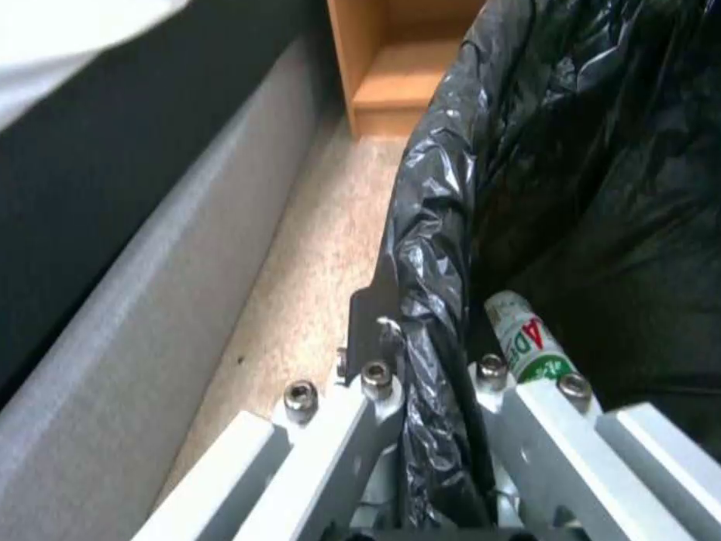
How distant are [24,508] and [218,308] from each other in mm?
236

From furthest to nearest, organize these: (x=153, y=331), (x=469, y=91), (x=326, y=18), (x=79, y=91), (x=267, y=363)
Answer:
(x=326, y=18) > (x=267, y=363) > (x=153, y=331) > (x=79, y=91) > (x=469, y=91)

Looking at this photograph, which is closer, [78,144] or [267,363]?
[78,144]

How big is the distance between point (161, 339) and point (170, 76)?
21.2cm

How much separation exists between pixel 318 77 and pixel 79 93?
0.441 metres

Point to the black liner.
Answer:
(432, 299)

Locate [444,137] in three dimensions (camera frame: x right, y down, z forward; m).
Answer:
(0.027, -0.032, 0.123)

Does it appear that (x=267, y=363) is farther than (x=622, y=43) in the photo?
Yes

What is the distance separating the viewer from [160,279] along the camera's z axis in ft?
1.291

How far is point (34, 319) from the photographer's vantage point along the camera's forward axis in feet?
1.029

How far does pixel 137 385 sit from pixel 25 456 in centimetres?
9.8

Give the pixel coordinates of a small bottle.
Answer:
(526, 339)

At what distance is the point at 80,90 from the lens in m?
0.315

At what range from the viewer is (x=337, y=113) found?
2.578 feet

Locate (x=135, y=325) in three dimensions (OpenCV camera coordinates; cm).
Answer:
(-22.5, 4.1, 37.2)

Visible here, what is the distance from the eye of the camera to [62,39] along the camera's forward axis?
0.296 meters

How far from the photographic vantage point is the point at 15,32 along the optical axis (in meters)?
0.269

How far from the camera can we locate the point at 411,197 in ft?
0.393

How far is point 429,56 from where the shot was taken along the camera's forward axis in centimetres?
78.4
